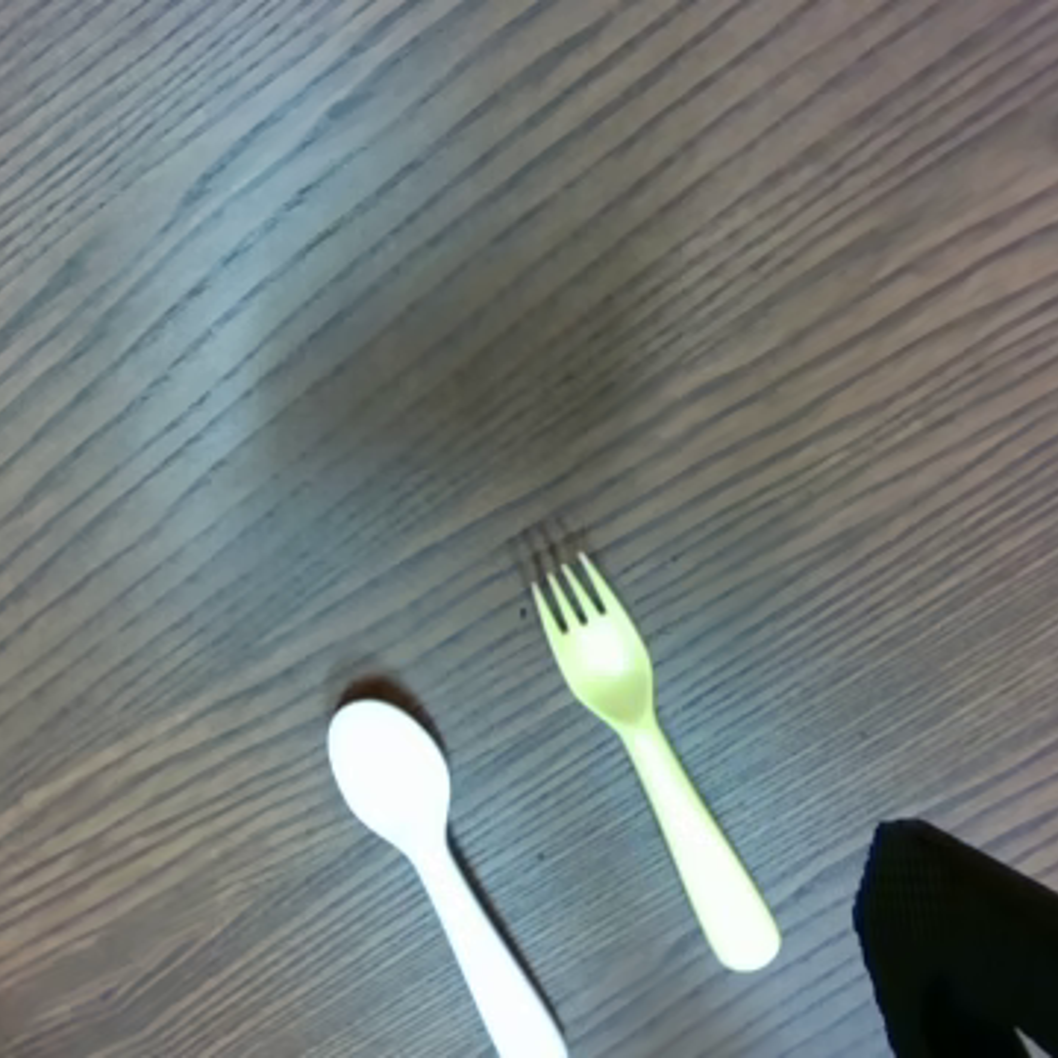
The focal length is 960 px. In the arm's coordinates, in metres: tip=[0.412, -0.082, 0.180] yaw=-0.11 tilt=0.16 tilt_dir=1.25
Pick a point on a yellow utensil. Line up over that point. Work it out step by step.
Yellow utensil: pixel (592, 633)
Where the gripper would land: (373, 473)
Gap right in the image ≈ 0.064 m
Gap up in the image ≈ -0.046 m
Image right, in the arm's axes = (cos(yaw), sin(yaw)) = (cos(-0.11), sin(-0.11)) = (0.994, -0.110)
Image up, in the arm's axes = (-sin(yaw), cos(yaw)) = (0.110, 0.994)
Move = gap right · image right + gap up · image up = 0.064 · (0.994, -0.110) + (-0.046) · (0.110, 0.994) = (0.059, -0.053) m
Goal = tip + move = (0.412, -0.082) + (0.059, -0.053) = (0.471, -0.135) m
Distance to move = √(0.059² + (-0.053)²) = 0.079 m
Lined up already (within 0.02 m)? 0.079 ≥ 0.02, so no
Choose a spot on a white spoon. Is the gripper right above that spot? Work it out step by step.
White spoon: pixel (383, 750)
Where the gripper would land: (373, 473)
Gap right in the image ≈ 0.003 m
Gap up in the image ≈ -0.085 m
Image right, in the arm's axes = (cos(yaw), sin(yaw)) = (cos(-0.11), sin(-0.11)) = (0.994, -0.110)
Image up, in the arm's axes = (-sin(yaw), cos(yaw)) = (0.110, 0.994)
Move = gap right · image right + gap up · image up = 0.003 · (0.994, -0.110) + (-0.085) · (0.110, 0.994) = (-0.006, -0.085) m
Goal = tip + move = (0.412, -0.082) + (-0.006, -0.085) = (0.406, -0.167) m
Distance to move = √((-0.006)² + (-0.085)²) = 0.085 m
Lined up (within 0.02 m)? 0.085 ≥ 0.02, so no
